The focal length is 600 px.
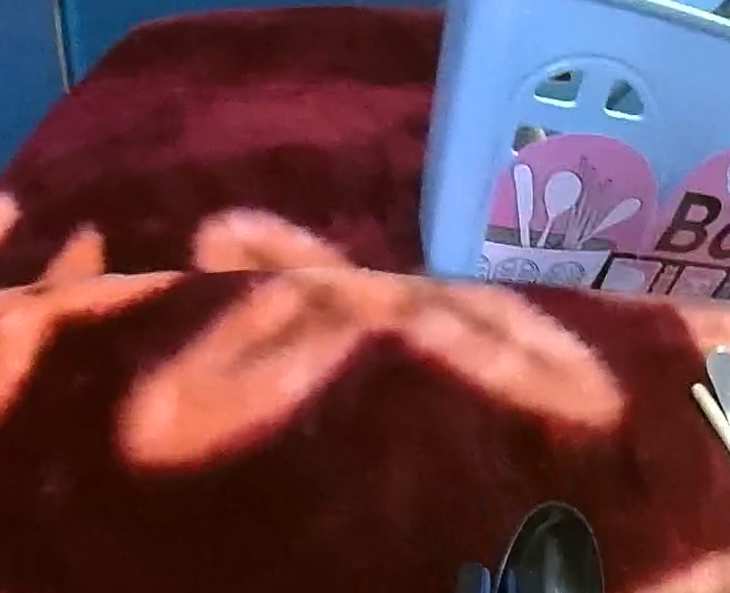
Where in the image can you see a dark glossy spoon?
[559, 588]

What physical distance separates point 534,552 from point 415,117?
0.226 meters

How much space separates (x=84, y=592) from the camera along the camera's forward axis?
0.117 m

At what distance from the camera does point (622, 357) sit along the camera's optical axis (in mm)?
170

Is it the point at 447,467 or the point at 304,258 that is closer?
the point at 447,467

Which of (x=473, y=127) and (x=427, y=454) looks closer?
(x=427, y=454)

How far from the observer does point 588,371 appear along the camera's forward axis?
0.165 metres

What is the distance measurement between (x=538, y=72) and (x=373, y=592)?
0.134m

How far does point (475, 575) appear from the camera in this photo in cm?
10.3

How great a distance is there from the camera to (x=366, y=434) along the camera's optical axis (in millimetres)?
149

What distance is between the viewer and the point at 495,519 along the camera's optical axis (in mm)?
131

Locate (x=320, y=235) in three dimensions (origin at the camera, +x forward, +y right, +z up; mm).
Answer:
(237, -18, 24)

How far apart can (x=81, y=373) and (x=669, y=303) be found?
193 millimetres

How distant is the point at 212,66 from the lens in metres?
0.341

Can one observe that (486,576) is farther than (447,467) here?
No

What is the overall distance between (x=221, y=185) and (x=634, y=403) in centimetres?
18.2

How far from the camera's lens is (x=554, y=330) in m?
0.178

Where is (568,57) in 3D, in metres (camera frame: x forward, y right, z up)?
(0.143, 0.049, 0.065)
